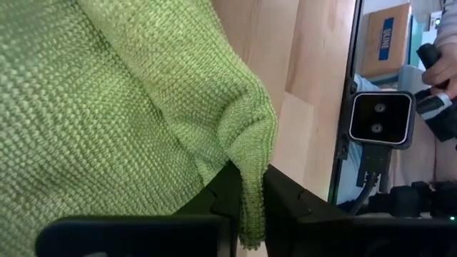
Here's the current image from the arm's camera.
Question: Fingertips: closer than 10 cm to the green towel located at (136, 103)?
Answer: Yes.

